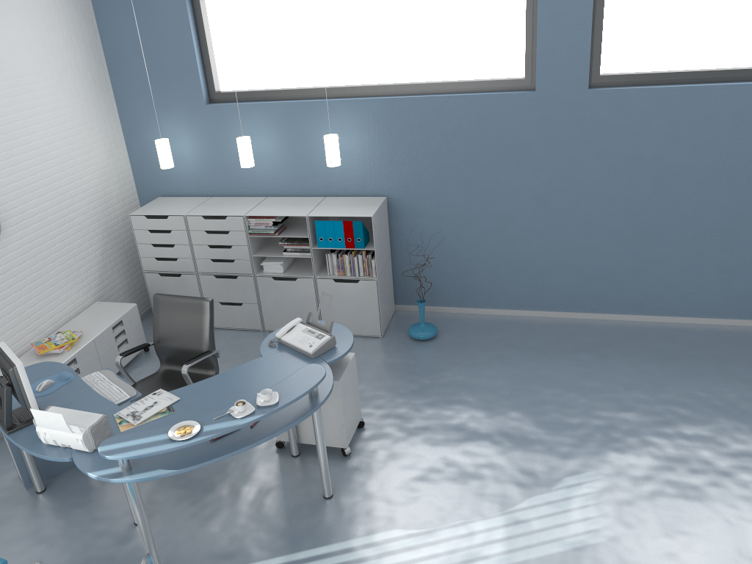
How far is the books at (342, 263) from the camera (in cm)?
572.1
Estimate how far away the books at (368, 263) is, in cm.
565.7
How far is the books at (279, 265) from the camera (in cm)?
596.8
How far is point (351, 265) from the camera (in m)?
5.684
